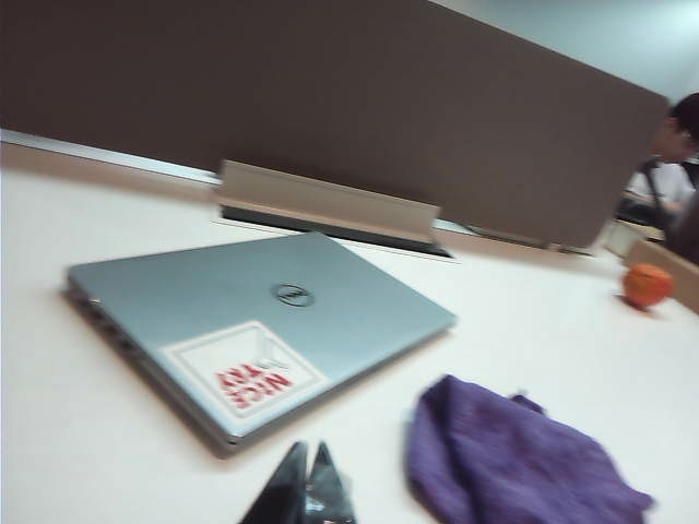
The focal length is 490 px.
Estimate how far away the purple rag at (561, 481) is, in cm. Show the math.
Real size ≈ 18.1 cm
Edge pixels: (409, 438), (648, 506)
Size in the image = √((648 - 409)² + (506 - 438)²) = 248 px
Depth = focal length · real size / size in the image = 490 · 18.1 / 248 = 35.8 cm
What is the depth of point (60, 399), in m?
0.316
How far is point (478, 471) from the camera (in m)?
0.337
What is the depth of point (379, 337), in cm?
46.9
